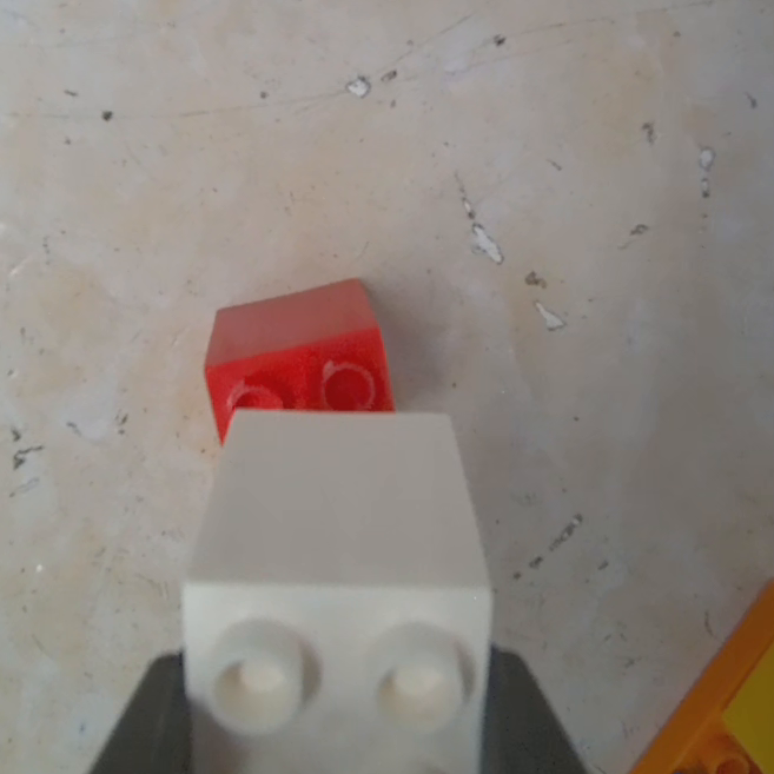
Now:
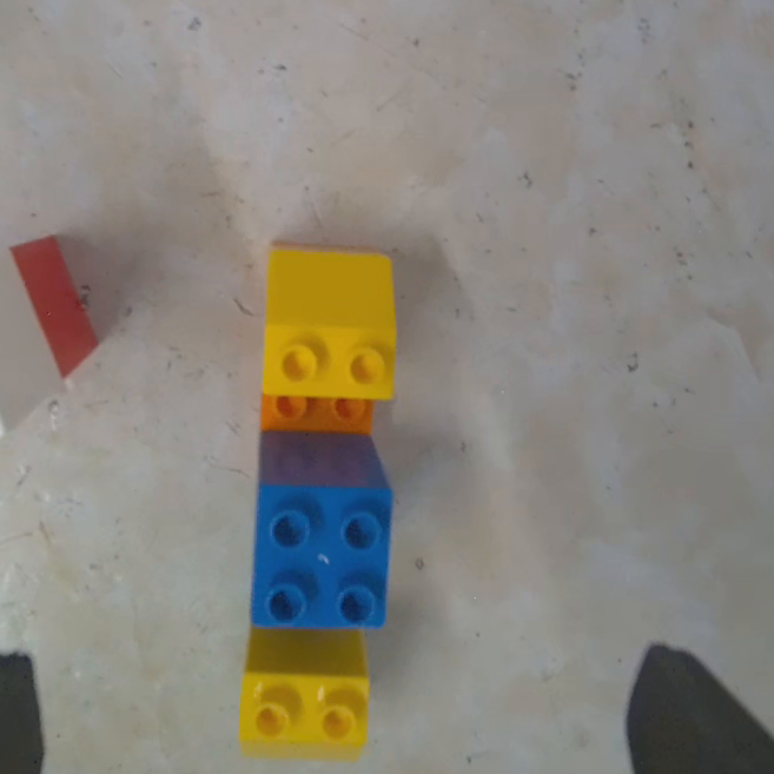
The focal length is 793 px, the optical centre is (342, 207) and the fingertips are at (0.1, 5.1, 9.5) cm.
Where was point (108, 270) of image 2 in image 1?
[607, 511]
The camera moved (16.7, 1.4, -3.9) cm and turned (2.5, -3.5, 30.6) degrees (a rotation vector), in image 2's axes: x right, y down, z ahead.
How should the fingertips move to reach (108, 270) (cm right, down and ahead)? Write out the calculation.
In image 1: (607, 511)
Lens distortion: small
With the camera's turn undone = (607, 511) rotated by (-2.5, 3.5, -30.6) degrees = (797, 360)
Disparity in x = 797 − 108 = 689 px
Pixels from centre = 797 − 342 = 455 px
Depth = (focal length × move right − pixels from centre × move ahead) ÷ disparity = (793 × 16.7 − 455 × (-3.9)) ÷ 689 = (13243.1 − (-1774.5)) ÷ 689 = 15017.6 ÷ 689 = 21.8 cm
Right of the camera = (x − centre x) × depth ÷ focal length = (108 − 342) × 21.8 ÷ 793 = -6.4 cm
Down from the camera = (y − centre y) × depth ÷ focal length = (270 − 207) × 21.8 ÷ 793 = 1.7 cm
Offset = (right, down, depth) − fingertips = (-6.4, 1.7, 21.8) − (0.1, 5.1, 9.5) = (-6.5, -3.4, 12.3) cm
If I closed now, would that point be between the fingertips? no
